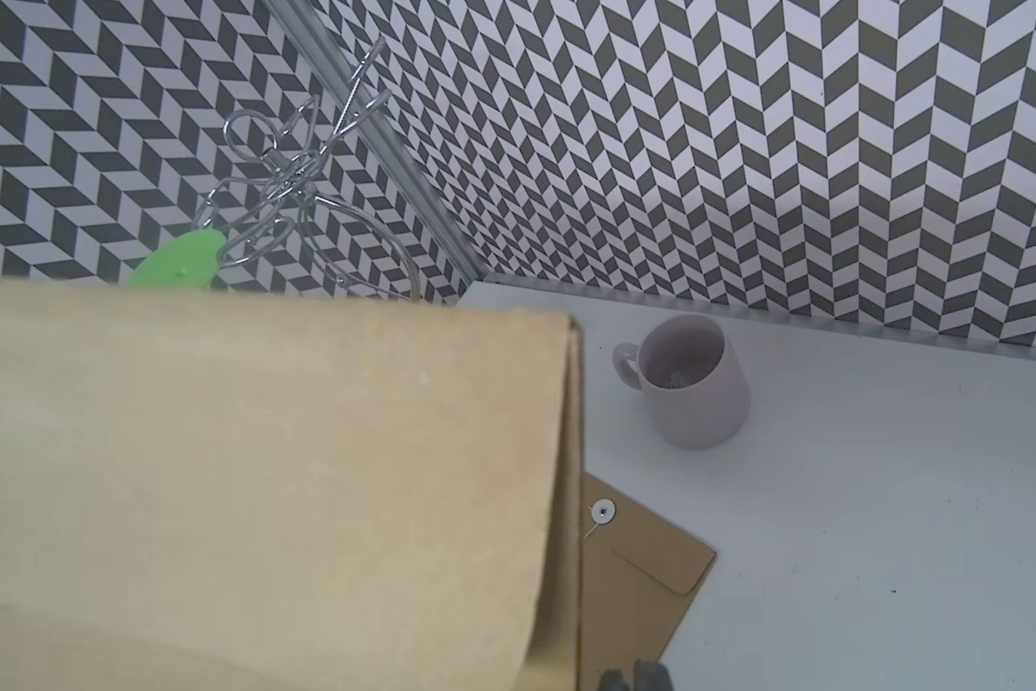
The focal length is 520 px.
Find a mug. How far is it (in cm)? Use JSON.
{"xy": [679, 366], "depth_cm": 55.4}
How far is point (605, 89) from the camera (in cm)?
50.3
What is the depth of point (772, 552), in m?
0.441
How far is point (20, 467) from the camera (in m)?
0.077
